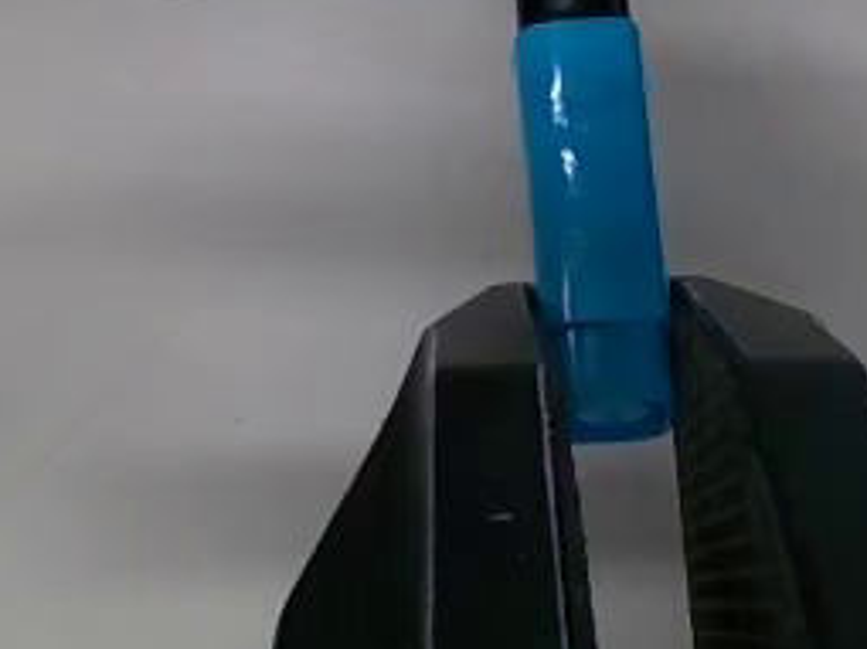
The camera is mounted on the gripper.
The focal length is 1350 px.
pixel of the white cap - not in frame
